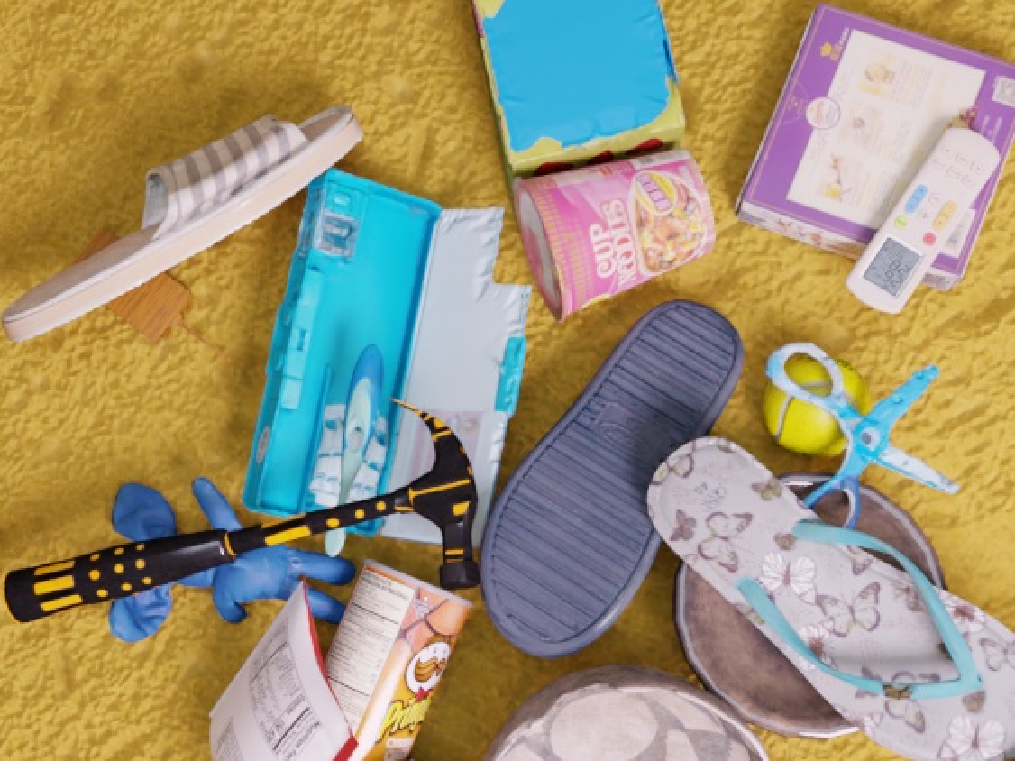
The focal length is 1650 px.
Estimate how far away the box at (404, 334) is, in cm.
107.7
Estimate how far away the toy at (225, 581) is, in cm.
108.2
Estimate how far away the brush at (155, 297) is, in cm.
113.4
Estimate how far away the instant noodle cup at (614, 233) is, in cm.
106.3
